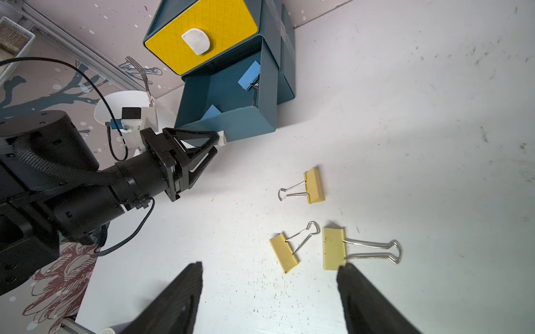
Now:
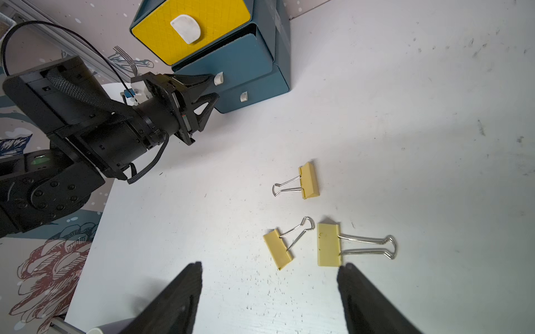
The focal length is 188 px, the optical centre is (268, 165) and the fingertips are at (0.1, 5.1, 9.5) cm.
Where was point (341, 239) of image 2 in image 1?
[346, 243]
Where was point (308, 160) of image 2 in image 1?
[313, 165]
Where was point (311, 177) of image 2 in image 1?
[317, 182]
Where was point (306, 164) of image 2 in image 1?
[311, 169]
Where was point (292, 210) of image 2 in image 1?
[298, 214]
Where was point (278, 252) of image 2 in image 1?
[284, 256]
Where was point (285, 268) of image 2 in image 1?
[291, 271]
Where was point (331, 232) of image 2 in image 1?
[336, 237]
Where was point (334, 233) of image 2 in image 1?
[339, 237]
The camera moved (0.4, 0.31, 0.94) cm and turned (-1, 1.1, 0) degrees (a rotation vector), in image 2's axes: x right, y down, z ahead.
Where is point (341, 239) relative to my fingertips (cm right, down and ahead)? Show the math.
Match in image 1: (346, 243)
Lens distortion: small
Corrected for the turn = (346, 243) rotated by (1, -1.1, 0) degrees = (341, 239)
Disparity in x = 341 - 341 = 0 px, too small to triangulate
Depth ≈ 26.3 cm
Right of the camera ≈ 10.2 cm
Down from the camera ≈ 9.7 cm
Offset = (right, down, depth) - fingertips = (10.2, 9.7, 26.3) - (0.1, 5.1, 9.5) = (10.1, 4.6, 16.8) cm
Between the fingers? no
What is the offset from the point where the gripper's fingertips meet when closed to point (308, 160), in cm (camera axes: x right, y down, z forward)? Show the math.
Match in image 1: (313, 165)
Lens distortion: small
Corrected for the turn = (313, 165) rotated by (1, -1.1, 0) degrees = (309, 162)
Disparity in y = 162 - 160 = 2 px, too small to triangulate
Depth ≈ 32.8 cm
Right of the camera = (x - centre x) · depth / focal length = (308 - 268) · 32.8 / 188 = 7.0 cm
Down from the camera = (y - centre y) · depth / focal length = (160 - 165) · 32.8 / 188 = -0.9 cm
Offset = (right, down, depth) - fingertips = (7.0, -0.9, 32.8) - (0.1, 5.1, 9.5) = (6.9, -6.0, 23.3) cm
Between the fingers? no
